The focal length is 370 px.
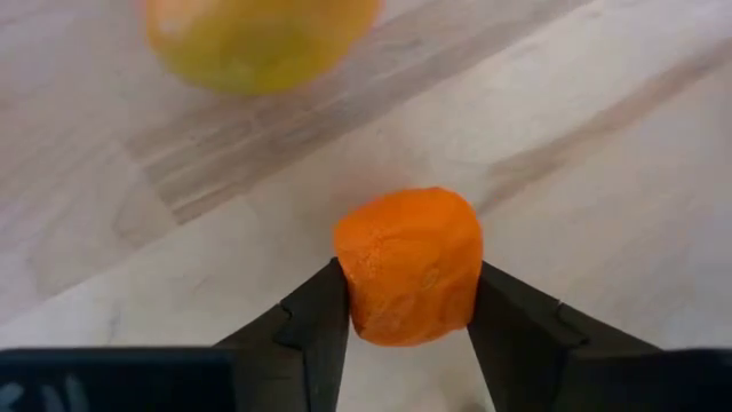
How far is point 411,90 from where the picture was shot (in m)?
0.12

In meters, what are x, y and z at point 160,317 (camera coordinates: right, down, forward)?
(-0.061, 0.032, 0.108)

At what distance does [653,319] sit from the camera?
6.50 inches

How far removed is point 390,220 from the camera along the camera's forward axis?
9.1 centimetres

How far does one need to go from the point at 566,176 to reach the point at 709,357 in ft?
0.38

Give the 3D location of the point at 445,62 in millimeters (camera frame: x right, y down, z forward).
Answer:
(25, -47, 120)

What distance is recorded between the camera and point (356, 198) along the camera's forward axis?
0.390 feet

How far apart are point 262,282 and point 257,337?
0.185 feet

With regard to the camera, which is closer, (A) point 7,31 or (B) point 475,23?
(A) point 7,31

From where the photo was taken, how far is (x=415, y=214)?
0.09 m

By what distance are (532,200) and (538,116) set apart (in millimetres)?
31

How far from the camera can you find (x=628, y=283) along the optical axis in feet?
0.52

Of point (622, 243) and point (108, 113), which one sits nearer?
point (108, 113)

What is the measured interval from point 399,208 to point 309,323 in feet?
0.13

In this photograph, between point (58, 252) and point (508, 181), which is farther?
point (508, 181)

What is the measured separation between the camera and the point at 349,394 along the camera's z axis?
0.427 feet

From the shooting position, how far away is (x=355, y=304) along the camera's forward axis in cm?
9.2
